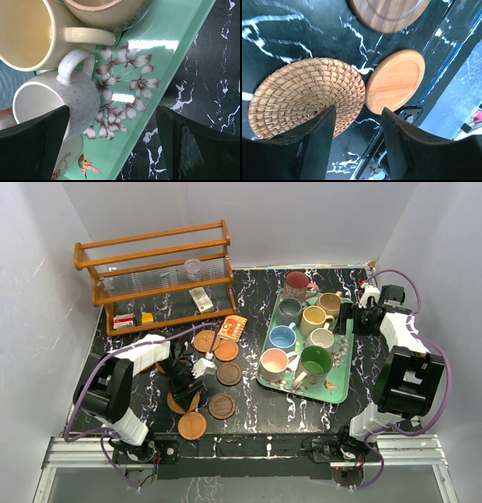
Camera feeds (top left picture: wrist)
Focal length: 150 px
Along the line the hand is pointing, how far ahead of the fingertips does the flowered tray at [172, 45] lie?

About 3.5 inches along the axis.

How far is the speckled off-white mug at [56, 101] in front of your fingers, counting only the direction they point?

2.0 inches forward.

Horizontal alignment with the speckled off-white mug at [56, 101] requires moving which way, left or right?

Going by the photo, left.

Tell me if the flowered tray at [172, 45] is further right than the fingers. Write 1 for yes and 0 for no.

1

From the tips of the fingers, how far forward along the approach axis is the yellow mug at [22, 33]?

I'd say 3.5 inches.

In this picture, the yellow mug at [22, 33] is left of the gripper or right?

Should be left.

